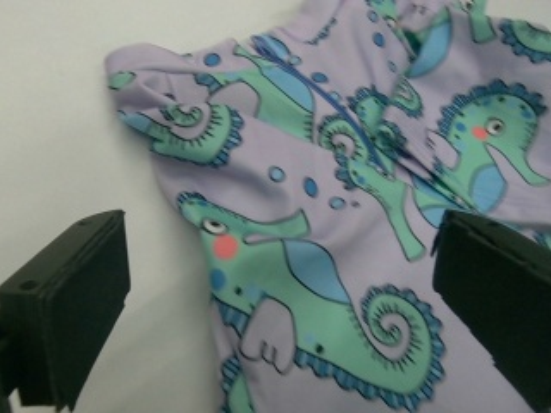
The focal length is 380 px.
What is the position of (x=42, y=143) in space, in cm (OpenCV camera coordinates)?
(-10.4, -2.8, 15.7)

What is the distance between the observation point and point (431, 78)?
21.8 cm

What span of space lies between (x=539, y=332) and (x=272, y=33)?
188 mm

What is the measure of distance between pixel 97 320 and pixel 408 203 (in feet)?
0.453

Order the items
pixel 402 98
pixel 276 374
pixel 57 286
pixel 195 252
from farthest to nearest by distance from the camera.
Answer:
pixel 402 98
pixel 195 252
pixel 276 374
pixel 57 286

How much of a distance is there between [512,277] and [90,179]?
0.490ft

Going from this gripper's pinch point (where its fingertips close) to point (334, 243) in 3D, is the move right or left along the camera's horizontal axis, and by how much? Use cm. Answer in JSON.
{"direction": "right", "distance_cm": 2.4}

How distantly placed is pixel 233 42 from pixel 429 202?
12.5cm

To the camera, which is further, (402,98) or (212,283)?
(402,98)

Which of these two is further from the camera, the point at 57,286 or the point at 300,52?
the point at 300,52

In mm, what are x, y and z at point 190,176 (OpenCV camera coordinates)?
(-36, -13, 156)

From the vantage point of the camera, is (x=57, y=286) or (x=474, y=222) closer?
(x=57, y=286)

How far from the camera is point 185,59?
0.182m

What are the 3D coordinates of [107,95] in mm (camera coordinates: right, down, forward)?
(-83, -55, 178)

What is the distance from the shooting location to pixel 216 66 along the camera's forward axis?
185 mm

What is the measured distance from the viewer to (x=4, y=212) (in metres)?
0.138

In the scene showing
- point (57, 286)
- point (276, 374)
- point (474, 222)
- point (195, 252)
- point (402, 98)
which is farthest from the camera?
point (402, 98)

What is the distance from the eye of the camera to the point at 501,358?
8.1cm

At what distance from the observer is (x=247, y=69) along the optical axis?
0.183m

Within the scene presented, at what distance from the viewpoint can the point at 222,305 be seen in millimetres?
131

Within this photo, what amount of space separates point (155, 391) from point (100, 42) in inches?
6.97

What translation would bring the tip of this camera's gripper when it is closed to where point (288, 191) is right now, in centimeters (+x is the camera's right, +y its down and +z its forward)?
(0.6, -1.3, 3.9)

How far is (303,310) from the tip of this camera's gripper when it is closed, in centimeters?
4.2

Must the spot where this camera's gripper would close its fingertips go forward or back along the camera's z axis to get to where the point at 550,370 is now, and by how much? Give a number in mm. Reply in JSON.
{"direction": "back", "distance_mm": 43}

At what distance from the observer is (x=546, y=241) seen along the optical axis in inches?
7.23

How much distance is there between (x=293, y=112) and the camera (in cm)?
18.0
